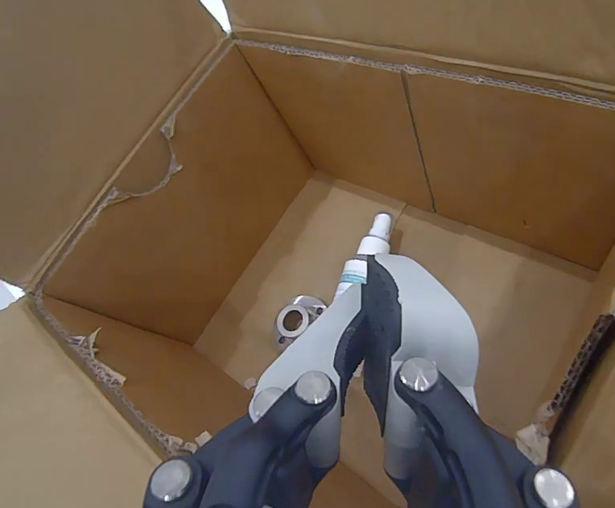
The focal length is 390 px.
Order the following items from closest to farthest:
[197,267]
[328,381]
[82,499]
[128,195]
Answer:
[328,381] < [82,499] < [128,195] < [197,267]

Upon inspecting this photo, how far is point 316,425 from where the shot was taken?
0.258 feet

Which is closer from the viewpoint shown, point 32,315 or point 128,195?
point 32,315

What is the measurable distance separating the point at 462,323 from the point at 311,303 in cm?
26.1

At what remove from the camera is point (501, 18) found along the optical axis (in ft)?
0.581

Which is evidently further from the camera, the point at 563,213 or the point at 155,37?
the point at 155,37

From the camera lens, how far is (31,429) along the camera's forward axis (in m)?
0.187

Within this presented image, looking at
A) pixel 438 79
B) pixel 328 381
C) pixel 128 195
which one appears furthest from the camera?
pixel 128 195

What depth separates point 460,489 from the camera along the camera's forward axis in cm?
6.1

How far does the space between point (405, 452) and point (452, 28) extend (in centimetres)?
20.7

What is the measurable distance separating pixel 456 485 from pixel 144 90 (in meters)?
0.294

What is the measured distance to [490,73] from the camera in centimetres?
19.6

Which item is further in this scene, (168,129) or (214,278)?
(214,278)

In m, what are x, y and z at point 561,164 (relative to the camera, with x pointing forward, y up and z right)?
(0.200, 0.051, 0.140)

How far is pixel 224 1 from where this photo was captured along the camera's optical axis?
0.303 metres

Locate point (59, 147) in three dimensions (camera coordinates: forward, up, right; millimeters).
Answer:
(259, 63, -149)

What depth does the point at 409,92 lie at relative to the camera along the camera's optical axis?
0.780 feet

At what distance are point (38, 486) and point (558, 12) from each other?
0.302 m

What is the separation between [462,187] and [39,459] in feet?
0.951

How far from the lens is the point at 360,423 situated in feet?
0.955

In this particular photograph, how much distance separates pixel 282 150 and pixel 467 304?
218 millimetres

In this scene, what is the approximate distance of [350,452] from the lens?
285 mm

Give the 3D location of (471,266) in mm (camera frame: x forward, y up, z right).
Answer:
(306, -10, 132)
